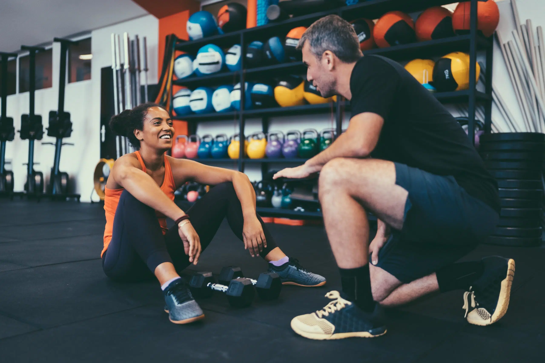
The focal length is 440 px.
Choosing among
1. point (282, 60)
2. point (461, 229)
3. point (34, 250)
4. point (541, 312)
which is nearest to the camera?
point (461, 229)

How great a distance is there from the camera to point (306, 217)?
433 centimetres

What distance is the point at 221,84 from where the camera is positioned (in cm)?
518

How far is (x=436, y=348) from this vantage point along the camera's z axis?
1231 mm

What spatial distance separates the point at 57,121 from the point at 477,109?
5537 mm

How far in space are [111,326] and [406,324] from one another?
37.1 inches

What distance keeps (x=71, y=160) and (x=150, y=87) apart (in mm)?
2137

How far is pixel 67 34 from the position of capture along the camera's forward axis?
7.11 metres

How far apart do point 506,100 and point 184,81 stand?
328 centimetres

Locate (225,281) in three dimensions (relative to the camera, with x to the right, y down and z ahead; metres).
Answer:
(-0.18, 0.39, 1.70)

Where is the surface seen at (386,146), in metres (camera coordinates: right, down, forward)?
(0.36, -0.11, 1.39)

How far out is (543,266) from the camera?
2.40 m

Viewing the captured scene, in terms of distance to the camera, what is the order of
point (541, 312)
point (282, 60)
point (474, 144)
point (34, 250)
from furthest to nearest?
point (282, 60), point (474, 144), point (34, 250), point (541, 312)

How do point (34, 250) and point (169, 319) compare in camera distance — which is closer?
point (169, 319)

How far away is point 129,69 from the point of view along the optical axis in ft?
19.1

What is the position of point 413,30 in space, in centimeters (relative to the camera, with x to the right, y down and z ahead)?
(113, -121, 353)

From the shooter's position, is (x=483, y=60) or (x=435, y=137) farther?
(x=483, y=60)

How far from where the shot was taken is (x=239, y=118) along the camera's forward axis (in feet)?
15.2

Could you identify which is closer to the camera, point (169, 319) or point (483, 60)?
point (169, 319)

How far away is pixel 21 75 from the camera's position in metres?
8.34

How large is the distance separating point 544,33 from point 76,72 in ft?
21.5

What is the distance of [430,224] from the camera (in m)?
1.27

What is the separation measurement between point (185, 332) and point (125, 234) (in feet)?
1.60
